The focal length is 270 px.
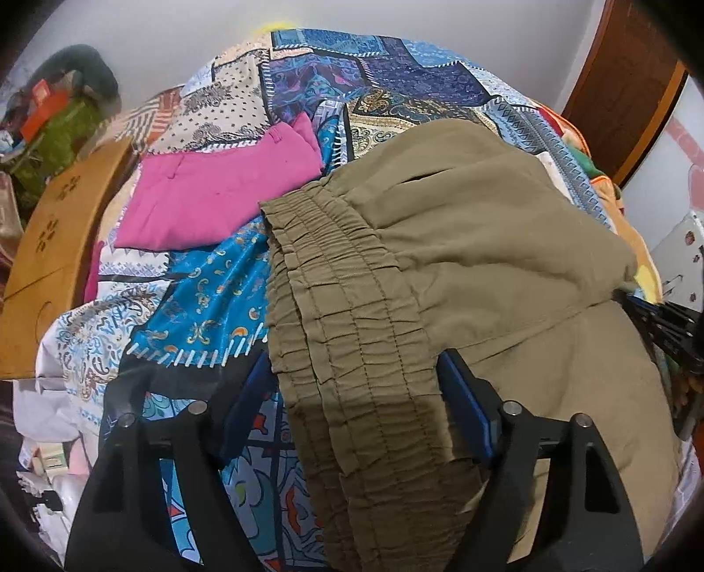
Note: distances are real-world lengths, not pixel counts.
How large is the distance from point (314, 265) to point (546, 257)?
127 millimetres

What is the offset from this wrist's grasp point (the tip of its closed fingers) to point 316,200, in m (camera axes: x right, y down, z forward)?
(-0.026, -0.092, 0.050)

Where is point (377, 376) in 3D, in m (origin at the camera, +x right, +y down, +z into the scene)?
(0.009, 0.036, 0.100)

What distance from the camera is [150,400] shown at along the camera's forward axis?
153 millimetres

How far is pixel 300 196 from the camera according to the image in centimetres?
19.2

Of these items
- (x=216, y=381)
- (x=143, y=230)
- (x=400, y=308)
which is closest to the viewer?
(x=400, y=308)

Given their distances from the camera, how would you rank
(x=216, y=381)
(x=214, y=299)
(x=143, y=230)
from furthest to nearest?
(x=143, y=230) > (x=214, y=299) > (x=216, y=381)

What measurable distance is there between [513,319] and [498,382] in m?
0.032

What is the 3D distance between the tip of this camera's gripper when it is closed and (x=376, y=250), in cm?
5.3

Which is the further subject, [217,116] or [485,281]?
[217,116]

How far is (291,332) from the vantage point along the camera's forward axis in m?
0.117

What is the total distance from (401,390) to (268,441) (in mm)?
71

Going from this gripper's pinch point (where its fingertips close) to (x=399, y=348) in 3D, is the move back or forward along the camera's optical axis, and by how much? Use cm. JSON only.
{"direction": "back", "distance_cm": 2.5}

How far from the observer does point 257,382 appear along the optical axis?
0.291 ft

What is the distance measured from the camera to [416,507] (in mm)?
70

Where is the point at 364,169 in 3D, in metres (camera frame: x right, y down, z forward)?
(0.008, -0.085, 0.191)

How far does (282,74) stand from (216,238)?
0.367 meters

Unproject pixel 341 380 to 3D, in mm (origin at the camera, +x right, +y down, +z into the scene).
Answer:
(-5, 38, 101)

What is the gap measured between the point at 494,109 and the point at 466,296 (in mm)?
435

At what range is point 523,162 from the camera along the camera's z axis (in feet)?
0.530

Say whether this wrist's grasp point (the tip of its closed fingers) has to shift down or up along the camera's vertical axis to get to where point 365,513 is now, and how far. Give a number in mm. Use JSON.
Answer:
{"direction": "down", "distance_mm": 48}

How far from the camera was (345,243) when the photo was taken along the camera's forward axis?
14.4 cm

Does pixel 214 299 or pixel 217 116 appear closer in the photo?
pixel 214 299

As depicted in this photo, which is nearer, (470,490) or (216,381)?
(470,490)

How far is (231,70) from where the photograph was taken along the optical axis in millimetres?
367

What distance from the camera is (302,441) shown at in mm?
92

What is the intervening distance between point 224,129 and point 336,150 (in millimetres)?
221
